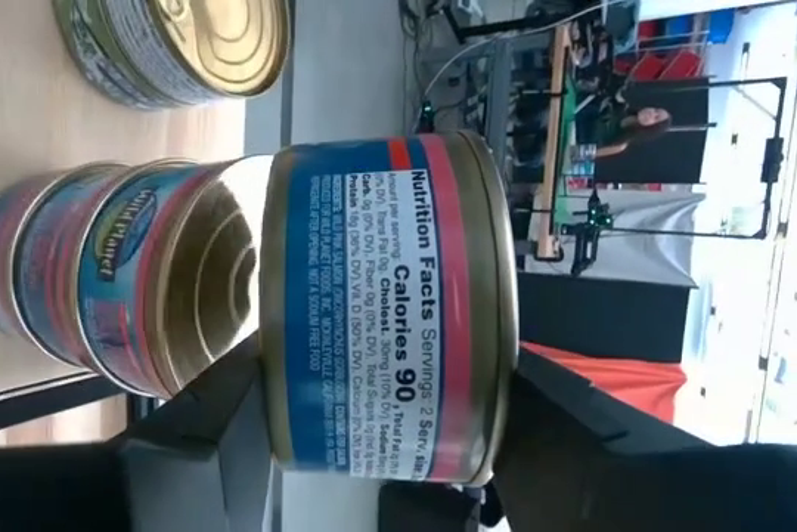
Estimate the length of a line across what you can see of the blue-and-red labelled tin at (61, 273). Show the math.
True size ~ 7.0 cm
Endpoints: (48, 352), (79, 167)
Size in pixels = sqrt((79 - 48)**2 + (352 - 167)**2) = 188 px
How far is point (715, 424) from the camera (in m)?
3.887
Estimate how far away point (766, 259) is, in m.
3.529
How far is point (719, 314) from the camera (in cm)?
377.2
